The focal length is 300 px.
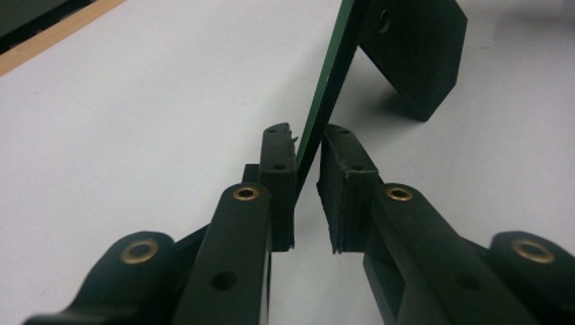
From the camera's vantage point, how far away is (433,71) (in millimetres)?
187

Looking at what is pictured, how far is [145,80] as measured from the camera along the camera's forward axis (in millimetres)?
249

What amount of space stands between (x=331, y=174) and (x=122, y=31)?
0.313 m

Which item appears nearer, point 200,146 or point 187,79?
point 200,146

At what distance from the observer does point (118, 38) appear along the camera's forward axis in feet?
0.969

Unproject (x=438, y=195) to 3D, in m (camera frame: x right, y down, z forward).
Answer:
(0.082, 0.018, 0.160)

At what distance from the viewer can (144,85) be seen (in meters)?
0.244

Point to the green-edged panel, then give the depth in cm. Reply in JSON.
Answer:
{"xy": [332, 81], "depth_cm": 8.9}

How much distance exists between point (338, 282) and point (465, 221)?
0.241 feet

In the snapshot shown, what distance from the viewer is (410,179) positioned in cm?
16.8

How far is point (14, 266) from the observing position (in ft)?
0.518

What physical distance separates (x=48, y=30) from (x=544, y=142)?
51.2 centimetres

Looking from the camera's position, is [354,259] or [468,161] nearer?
[354,259]

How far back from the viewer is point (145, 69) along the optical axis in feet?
0.845

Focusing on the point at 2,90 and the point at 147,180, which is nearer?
the point at 147,180

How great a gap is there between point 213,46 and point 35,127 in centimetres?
15.6

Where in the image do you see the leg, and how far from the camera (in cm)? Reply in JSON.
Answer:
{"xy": [421, 46], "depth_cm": 17.2}

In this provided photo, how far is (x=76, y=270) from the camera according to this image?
0.153 meters

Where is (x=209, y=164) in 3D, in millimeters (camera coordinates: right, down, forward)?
(-50, 1, 188)
